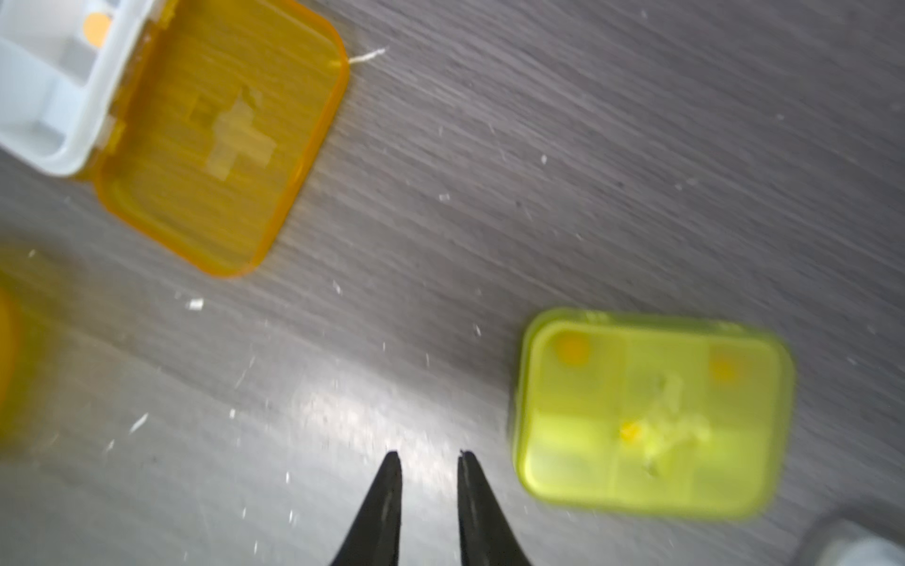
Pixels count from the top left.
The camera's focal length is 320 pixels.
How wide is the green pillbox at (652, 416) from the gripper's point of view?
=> ~79 mm
